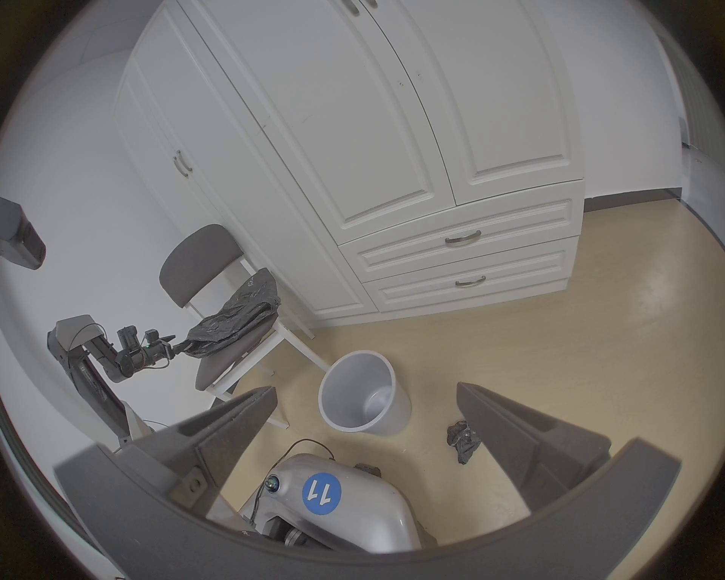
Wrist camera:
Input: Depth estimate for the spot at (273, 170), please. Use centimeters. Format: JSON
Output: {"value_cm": 50.7}
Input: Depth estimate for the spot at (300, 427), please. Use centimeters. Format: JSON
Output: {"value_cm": 70.4}
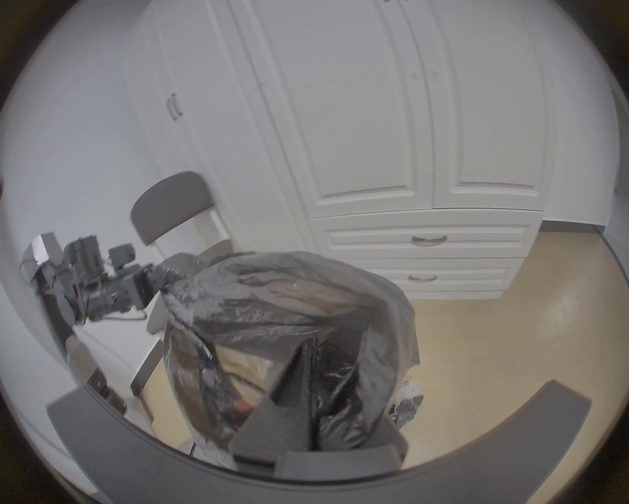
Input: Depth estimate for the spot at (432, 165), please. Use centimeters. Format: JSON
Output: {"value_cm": 34.2}
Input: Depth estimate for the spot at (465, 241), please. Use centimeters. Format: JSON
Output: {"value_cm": 42.2}
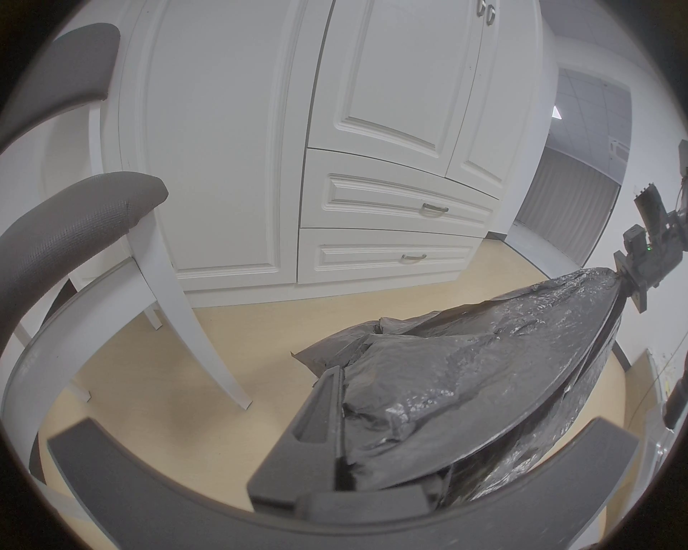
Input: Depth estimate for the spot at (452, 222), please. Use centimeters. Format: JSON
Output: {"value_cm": 58.8}
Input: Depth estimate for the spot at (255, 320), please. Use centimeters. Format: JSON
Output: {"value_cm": 51.0}
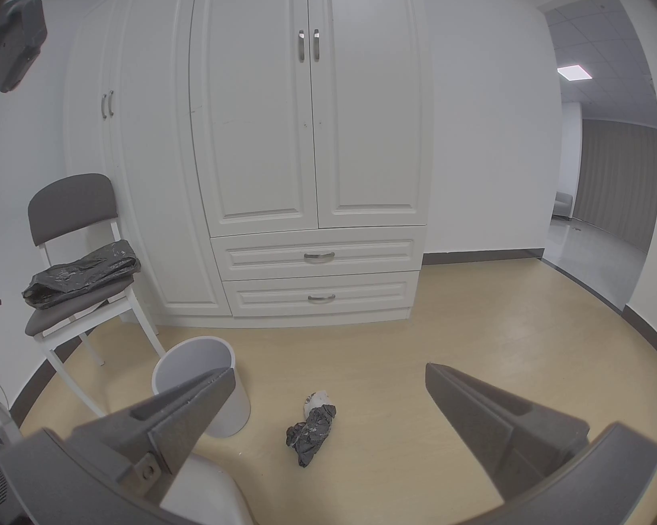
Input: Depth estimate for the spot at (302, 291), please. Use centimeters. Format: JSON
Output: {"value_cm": 81.1}
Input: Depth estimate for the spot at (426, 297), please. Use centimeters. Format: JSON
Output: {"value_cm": 107.0}
